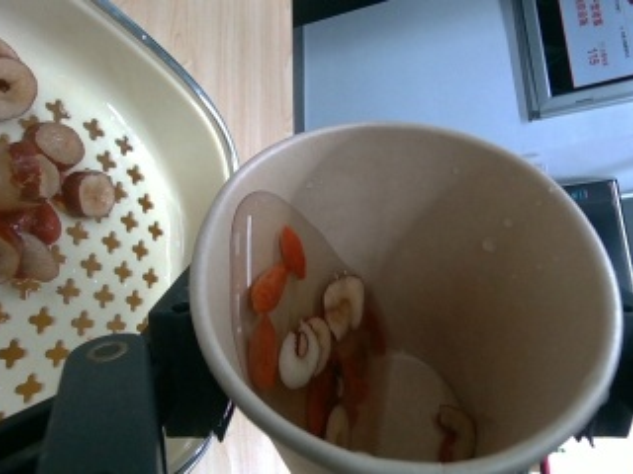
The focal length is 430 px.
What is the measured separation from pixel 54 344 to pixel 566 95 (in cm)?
154.5

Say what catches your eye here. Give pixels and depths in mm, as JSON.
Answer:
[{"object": "cup", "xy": [479, 245], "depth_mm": 100}]

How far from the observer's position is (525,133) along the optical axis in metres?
1.365

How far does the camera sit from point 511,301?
9.2cm

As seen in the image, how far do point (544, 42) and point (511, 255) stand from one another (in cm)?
158.8

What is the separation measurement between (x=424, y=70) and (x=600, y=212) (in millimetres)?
891

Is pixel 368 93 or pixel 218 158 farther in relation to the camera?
pixel 368 93

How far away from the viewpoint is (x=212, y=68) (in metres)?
0.388

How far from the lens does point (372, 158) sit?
0.318 ft

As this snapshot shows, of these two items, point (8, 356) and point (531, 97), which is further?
point (531, 97)

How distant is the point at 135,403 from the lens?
57mm

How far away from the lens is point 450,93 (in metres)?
1.483

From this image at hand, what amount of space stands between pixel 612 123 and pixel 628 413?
4.960 feet

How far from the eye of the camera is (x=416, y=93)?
1.537 m

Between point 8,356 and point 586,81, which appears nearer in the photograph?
point 8,356

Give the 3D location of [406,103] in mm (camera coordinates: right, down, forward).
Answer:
(332, -489, 1551)

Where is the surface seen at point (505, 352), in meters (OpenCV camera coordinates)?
(0.042, 0.026, 0.093)

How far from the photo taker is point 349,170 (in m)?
0.098
